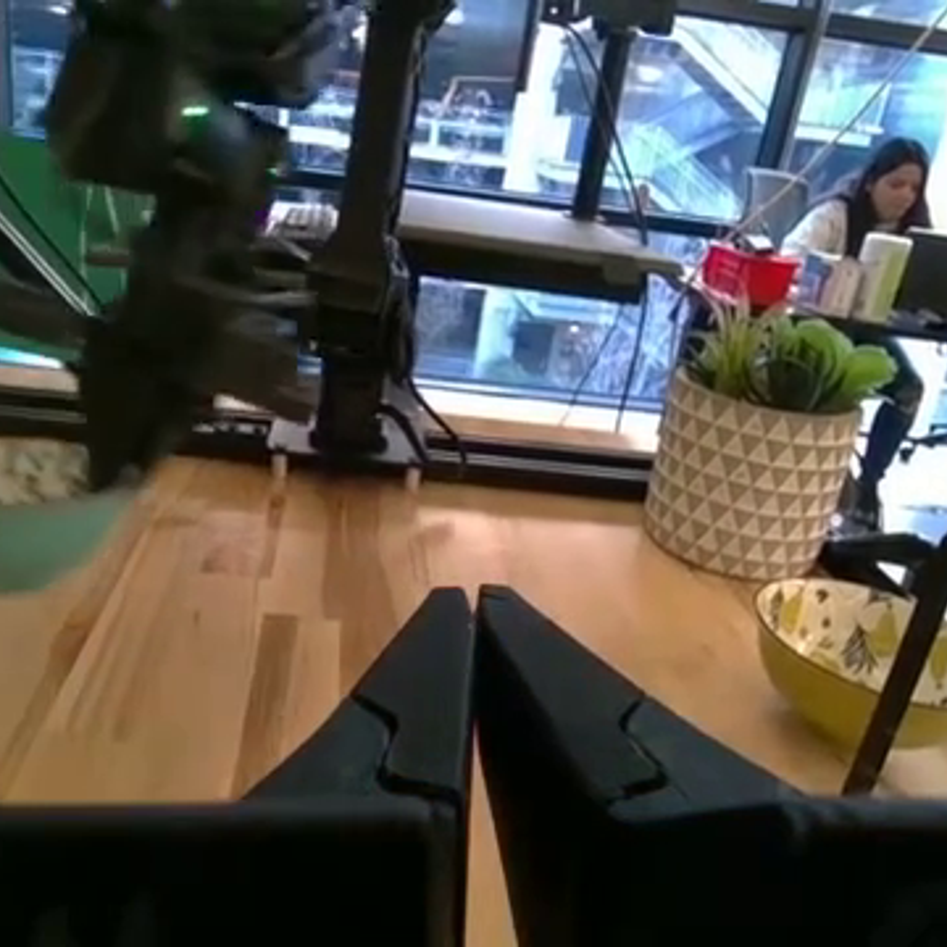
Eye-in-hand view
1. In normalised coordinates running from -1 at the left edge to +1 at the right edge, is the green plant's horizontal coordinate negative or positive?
Positive
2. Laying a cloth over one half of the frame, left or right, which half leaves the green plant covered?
Right
